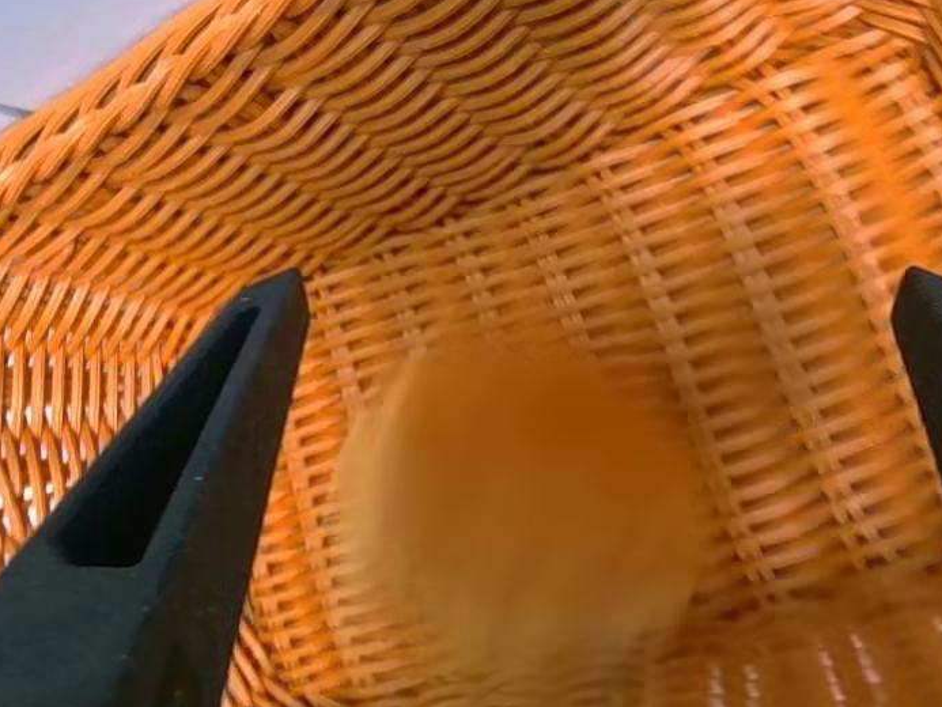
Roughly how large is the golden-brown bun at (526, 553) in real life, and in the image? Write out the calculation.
Real size ≈ 9.0 cm
Edge pixels: (526, 343), (526, 696)
Size in pixels = 696 − 343 = 353 px
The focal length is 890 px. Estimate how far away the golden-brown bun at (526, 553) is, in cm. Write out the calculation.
Distance = focal length × real size ÷ size in pixels = 890 × 9.0 ÷ 353 = 22.7 cm
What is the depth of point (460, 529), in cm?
23.7
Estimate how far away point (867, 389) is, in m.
0.203
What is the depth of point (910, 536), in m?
0.200
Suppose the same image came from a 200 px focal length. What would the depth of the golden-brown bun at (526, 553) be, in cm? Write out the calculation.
Distance = focal length × real size ÷ size in pixels = 200 × 9.0 ÷ 353 = 5.1 cm
